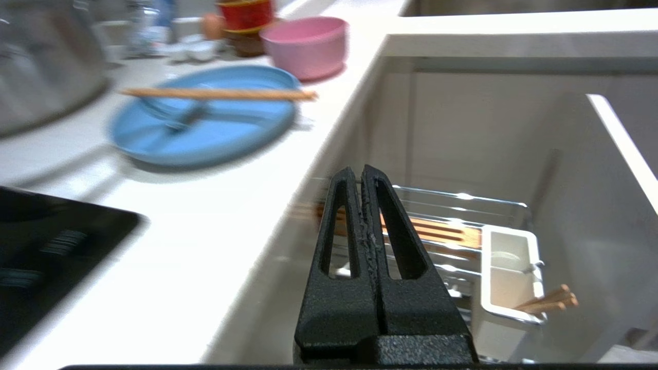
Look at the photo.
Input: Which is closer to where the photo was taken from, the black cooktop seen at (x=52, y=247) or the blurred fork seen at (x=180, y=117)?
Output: the black cooktop
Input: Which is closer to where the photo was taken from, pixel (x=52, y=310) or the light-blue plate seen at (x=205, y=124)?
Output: pixel (x=52, y=310)
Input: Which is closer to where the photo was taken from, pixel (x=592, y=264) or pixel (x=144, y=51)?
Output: pixel (x=592, y=264)
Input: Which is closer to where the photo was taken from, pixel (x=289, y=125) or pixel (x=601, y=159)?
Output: pixel (x=289, y=125)
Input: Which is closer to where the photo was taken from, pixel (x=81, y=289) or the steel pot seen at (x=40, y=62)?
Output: pixel (x=81, y=289)
